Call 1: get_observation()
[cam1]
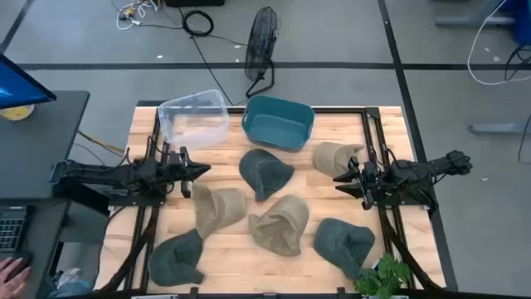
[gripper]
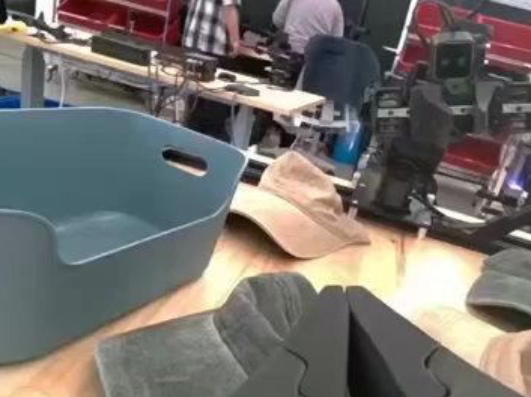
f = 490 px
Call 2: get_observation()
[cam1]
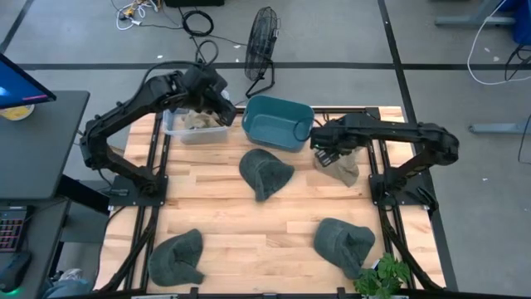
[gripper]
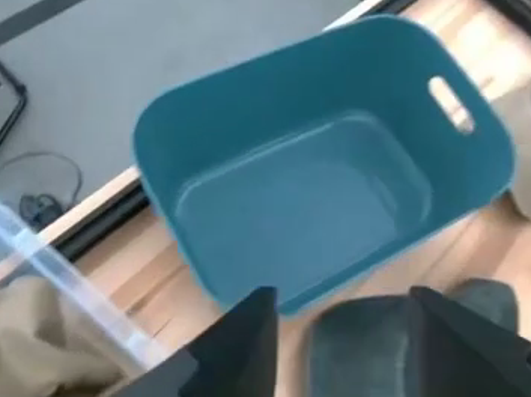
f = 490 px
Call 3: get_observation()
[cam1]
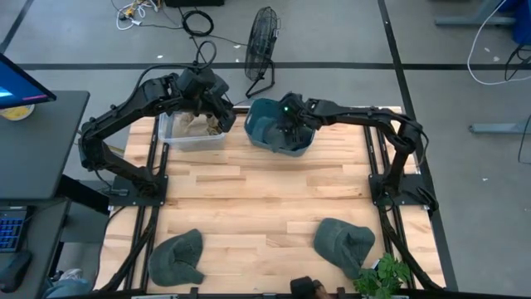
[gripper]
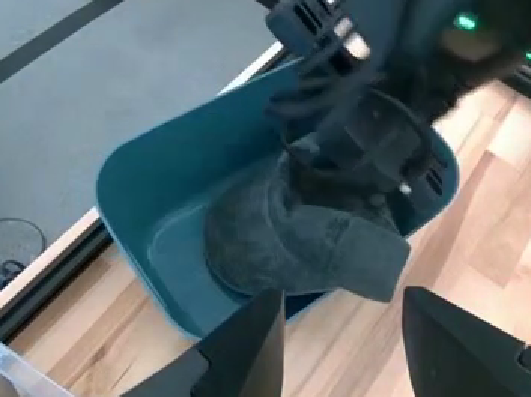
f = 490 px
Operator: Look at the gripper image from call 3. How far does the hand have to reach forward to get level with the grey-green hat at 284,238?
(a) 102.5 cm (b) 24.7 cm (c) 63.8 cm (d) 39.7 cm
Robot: (b)
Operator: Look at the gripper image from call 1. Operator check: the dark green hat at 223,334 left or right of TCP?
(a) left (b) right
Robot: (a)
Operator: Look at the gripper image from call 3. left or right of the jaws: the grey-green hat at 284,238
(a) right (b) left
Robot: (b)
